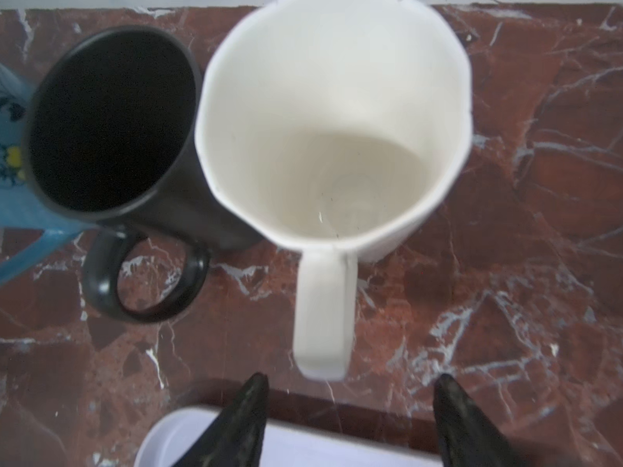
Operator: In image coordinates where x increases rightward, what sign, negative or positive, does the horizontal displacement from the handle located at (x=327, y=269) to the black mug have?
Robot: negative
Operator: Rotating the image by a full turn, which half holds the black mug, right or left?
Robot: left
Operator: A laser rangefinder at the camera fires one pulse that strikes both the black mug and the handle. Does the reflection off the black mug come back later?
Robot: yes
